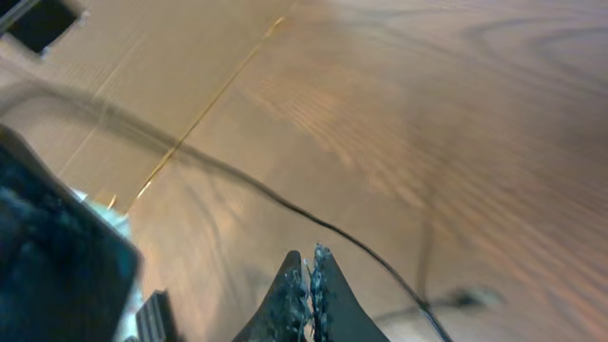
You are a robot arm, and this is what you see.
<question>how about pixel [567, 49], is it farther than 50 cm from the camera
(yes/no)</question>
<answer>No</answer>
<question>Pixel [501, 39] — depth?</question>
<answer>Approximately 39.0 cm</answer>
<question>camera to pixel [223, 169] distance pls</question>
<answer>Approximately 63.2 cm</answer>
<question>Who's closer to the camera, pixel [517, 201] or pixel [369, 162]?</question>
<answer>Pixel [517, 201]</answer>
<question>Can you tell how far pixel [398, 148] is from the camera?</question>
<answer>Approximately 40.6 cm</answer>
<question>Quick one: depth of pixel [269, 328]?</question>
<answer>Approximately 6.0 cm</answer>
